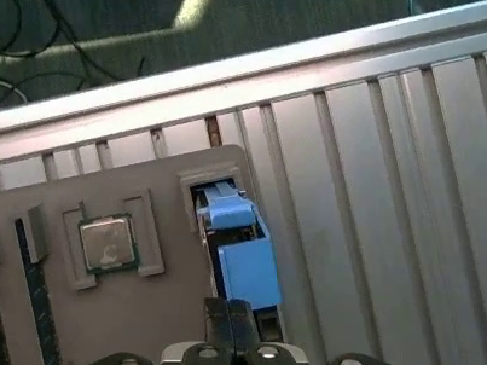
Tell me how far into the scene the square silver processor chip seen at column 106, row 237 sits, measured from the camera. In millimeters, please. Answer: Looks like 321 millimeters.
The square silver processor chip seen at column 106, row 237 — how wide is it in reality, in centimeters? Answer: Just about 3.4 centimeters.
